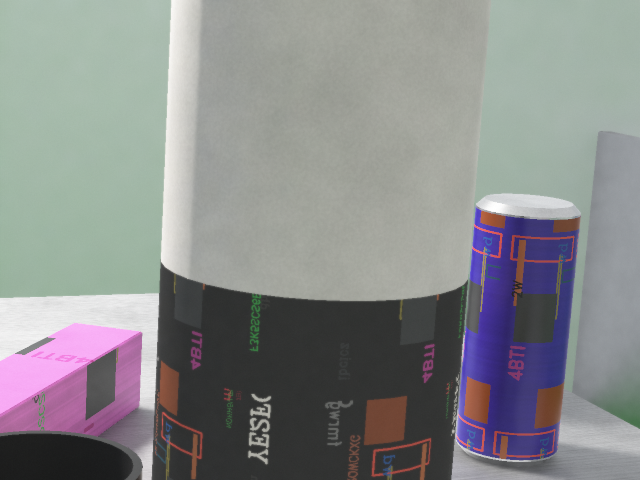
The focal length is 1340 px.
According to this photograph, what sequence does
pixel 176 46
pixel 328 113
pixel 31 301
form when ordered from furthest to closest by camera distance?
pixel 31 301 > pixel 176 46 > pixel 328 113

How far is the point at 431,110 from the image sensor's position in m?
0.342

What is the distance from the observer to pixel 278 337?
34.4cm

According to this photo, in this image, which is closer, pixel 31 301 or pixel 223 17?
pixel 223 17

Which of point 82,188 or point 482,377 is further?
point 82,188

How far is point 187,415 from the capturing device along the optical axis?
1.187ft

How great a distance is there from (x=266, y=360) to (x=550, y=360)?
13.91 inches

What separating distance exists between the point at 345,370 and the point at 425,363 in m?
0.025

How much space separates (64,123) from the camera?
3143 mm

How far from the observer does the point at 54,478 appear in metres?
0.460

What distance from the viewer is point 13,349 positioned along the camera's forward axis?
0.838m

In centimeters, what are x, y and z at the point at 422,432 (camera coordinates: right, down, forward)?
(2.8, 5.2, 36.2)

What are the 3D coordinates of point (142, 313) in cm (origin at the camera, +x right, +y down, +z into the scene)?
(-12.6, 5.2, 94.9)

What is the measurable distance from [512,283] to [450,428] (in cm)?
29.4

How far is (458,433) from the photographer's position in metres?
0.700

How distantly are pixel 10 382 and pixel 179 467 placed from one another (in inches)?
11.09

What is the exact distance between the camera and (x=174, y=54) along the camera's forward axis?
358 millimetres

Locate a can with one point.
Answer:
(517, 328)
